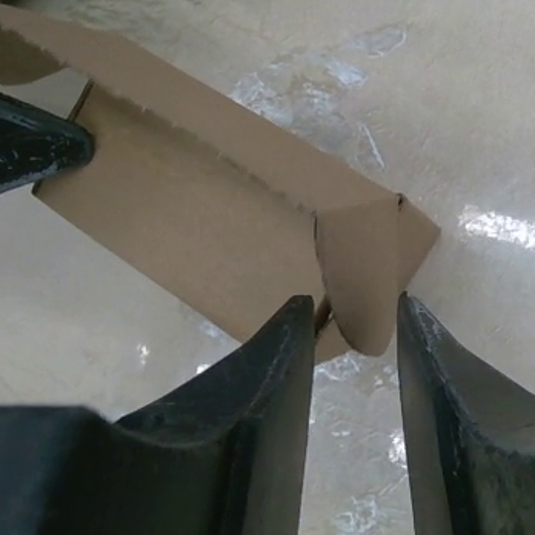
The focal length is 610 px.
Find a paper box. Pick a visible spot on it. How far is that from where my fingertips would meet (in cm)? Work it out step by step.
Where the fingertips would meet: pixel (352, 308), depth: about 14.9 cm
Paper box: pixel (225, 206), depth: about 17.9 cm
Ahead = object depth - fingertip depth = 17.9 - 14.9 = 3.0 cm
Right of the fingertips: about -3.8 cm
Down from the fingertips: about -2.6 cm
Distance = sqrt(ahead^2 + right^2 + down^2) = sqrt(3.0^2 + (-3.8)^2 + (-2.6)^2) = 5.5 cm
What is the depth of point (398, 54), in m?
0.281
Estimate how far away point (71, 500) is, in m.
0.033
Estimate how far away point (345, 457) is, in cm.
26.9
